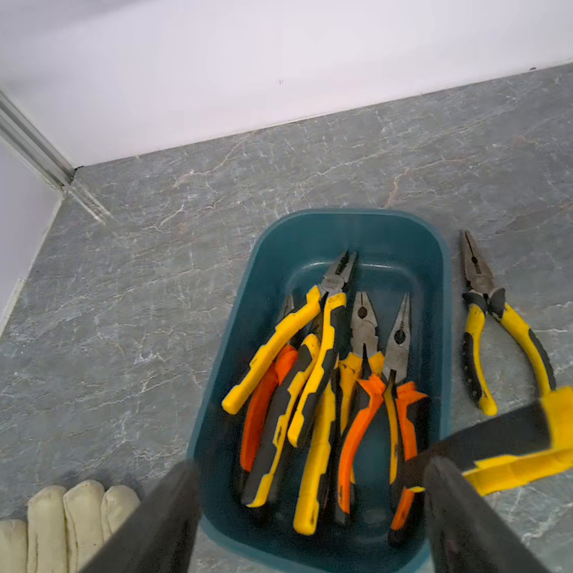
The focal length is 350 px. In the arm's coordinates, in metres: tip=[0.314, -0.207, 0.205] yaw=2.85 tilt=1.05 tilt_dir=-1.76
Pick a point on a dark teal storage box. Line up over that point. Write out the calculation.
Dark teal storage box: pixel (349, 559)
Where the gripper would land: (352, 505)
Offset right in the image ≈ -0.004 m
Offset up in the image ≈ -0.027 m
Image right, in the arm's axes = (cos(yaw), sin(yaw)) = (cos(2.85), sin(2.85)) = (-0.958, 0.287)
Image up, in the arm's axes = (-sin(yaw), cos(yaw)) = (-0.287, -0.958)
Move = offset right × image right + offset up × image up = -0.004 × (-0.958, 0.287) + (-0.027) × (-0.287, -0.958) = (0.012, 0.025) m
Target = tip + move = (0.314, -0.207) + (0.012, 0.025) = (0.326, -0.182) m
Length of the move = √(0.012² + 0.025²) = 0.028 m
Lined up before moving (within 0.02 m)? 0.028 ≥ 0.02, so no
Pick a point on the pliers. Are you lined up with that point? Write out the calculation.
Pliers: pixel (483, 295)
Where the gripper would land: (352, 505)
Offset right in the image ≈ 0.123 m
Offset up in the image ≈ 0.144 m
Image right, in the arm's axes = (cos(yaw), sin(yaw)) = (cos(2.85), sin(2.85)) = (-0.958, 0.287)
Image up, in the arm's axes = (-sin(yaw), cos(yaw)) = (-0.287, -0.958)
Move = offset right × image right + offset up × image up = 0.123 × (-0.958, 0.287) + 0.144 × (-0.287, -0.958) = (-0.159, -0.103) m
Target = tip + move = (0.314, -0.207) + (-0.159, -0.103) = (0.155, -0.310) m
Length of the move = √((-0.159)² + (-0.103)²) = 0.189 m
Lined up (within 0.02 m)? 0.189 ≥ 0.02, so no
